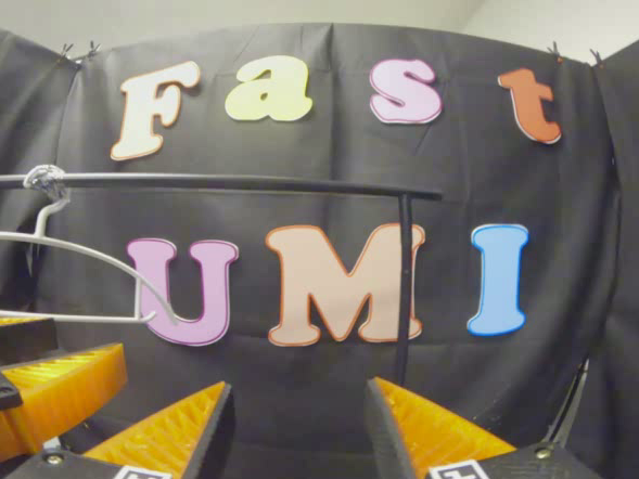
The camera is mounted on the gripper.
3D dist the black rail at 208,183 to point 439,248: 56 centimeters.
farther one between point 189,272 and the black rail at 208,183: Point 189,272.
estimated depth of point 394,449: 9 centimeters.
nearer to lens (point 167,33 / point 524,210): Point 524,210.
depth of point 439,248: 76 centimeters.
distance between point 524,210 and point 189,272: 84 centimeters.
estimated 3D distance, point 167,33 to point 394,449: 144 centimeters.
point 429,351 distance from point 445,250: 27 centimeters.
